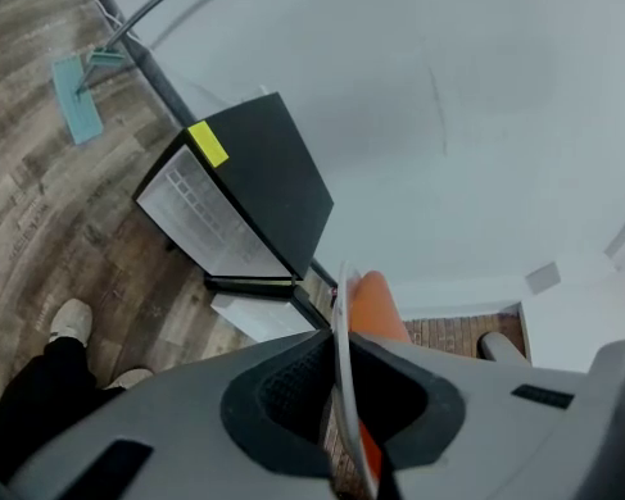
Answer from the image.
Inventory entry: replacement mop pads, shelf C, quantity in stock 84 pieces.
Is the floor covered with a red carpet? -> No, the floor has a wood-plank look.
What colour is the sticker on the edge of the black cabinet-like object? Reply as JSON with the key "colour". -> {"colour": "yellow"}
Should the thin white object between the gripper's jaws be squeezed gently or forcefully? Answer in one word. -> Gently
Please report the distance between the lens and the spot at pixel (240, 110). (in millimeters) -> 365 millimeters
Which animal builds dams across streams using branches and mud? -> The beaver
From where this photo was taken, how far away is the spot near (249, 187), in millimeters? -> 384 millimeters
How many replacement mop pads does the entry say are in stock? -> 84 pieces
